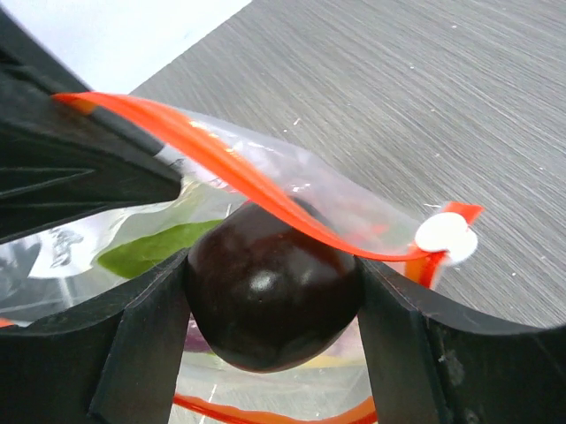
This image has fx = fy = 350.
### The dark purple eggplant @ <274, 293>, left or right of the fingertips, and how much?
0.001 m to the right.

